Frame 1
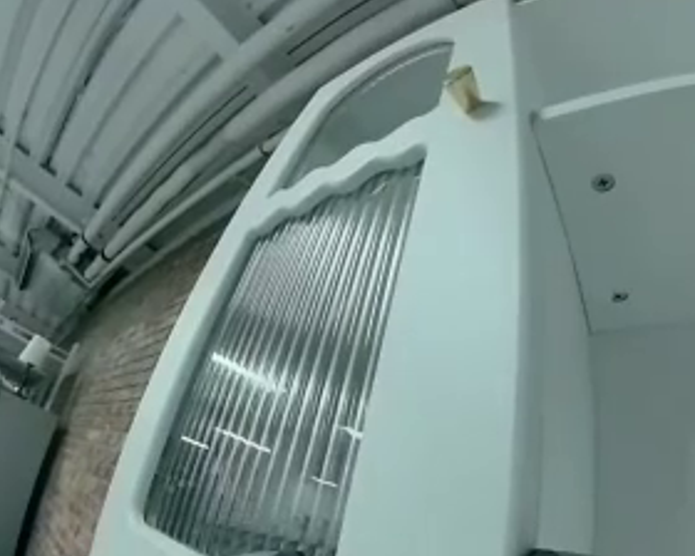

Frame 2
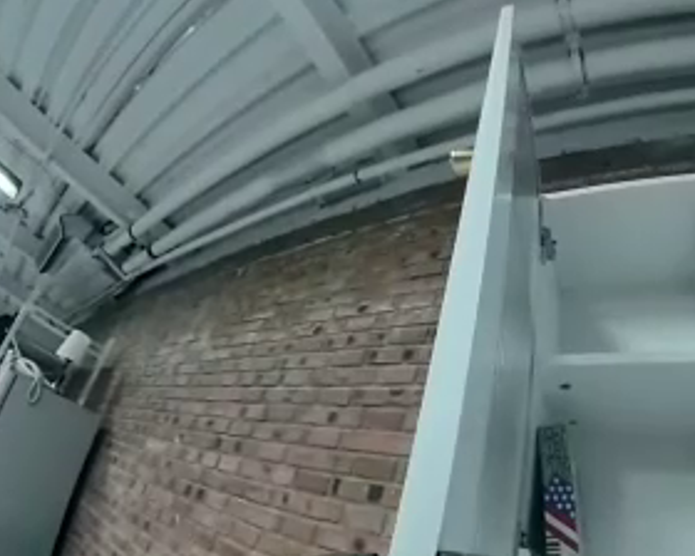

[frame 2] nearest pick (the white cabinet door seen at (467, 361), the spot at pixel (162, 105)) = the white cabinet door seen at (467, 361)
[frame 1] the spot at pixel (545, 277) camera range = 12.2 cm
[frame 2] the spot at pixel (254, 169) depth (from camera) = 200.4 cm
